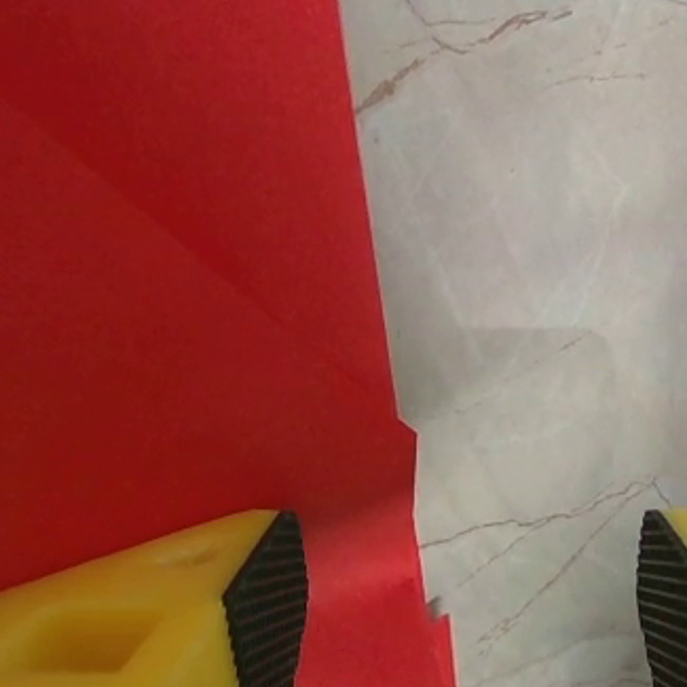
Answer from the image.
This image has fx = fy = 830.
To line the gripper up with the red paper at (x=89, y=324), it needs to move 3.6cm left.
